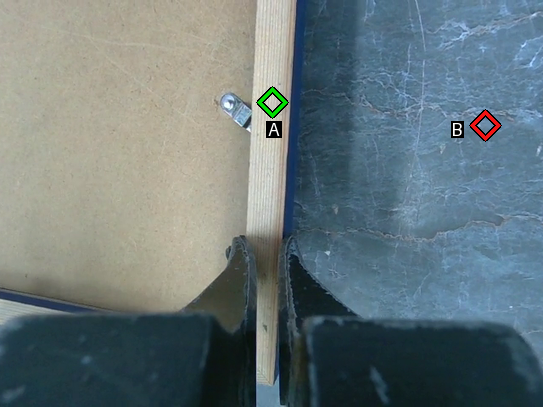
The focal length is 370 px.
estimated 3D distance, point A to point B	3.8 inches
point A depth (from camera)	5.5 inches
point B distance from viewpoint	6.4 inches
